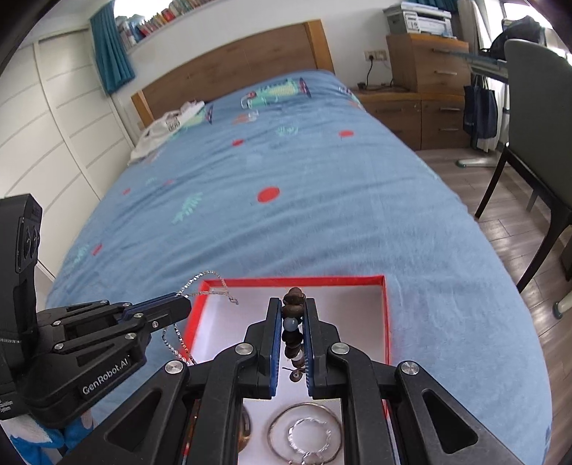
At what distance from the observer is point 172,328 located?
0.844 feet

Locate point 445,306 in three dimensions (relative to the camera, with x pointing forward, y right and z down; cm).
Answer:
(18.3, 16.5, 7.4)

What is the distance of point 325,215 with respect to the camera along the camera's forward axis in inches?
12.87

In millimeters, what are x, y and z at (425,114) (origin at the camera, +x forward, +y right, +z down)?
(1134, 900, -793)

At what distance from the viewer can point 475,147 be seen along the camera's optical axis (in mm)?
1155

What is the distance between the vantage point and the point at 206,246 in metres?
0.36

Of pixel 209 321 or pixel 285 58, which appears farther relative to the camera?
pixel 285 58

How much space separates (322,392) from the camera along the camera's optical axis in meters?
0.06

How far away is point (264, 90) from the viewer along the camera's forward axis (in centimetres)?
108.5

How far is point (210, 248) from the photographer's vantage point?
348 mm

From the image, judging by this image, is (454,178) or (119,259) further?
(454,178)

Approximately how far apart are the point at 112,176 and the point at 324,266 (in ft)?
6.30

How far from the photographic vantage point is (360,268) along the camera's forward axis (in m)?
0.25

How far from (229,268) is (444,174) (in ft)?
4.42

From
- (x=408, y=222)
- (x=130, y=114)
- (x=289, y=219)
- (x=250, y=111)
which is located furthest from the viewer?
(x=130, y=114)

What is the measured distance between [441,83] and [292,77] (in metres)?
0.96

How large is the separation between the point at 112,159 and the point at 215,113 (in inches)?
42.08

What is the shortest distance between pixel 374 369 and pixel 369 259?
0.20 metres

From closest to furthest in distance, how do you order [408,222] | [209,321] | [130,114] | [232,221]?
[209,321], [408,222], [232,221], [130,114]

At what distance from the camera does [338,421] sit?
0.14 m

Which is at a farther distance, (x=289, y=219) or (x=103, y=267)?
(x=103, y=267)

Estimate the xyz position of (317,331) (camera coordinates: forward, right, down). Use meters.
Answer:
(0.084, 0.013, 0.040)

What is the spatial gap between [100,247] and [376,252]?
2.280ft
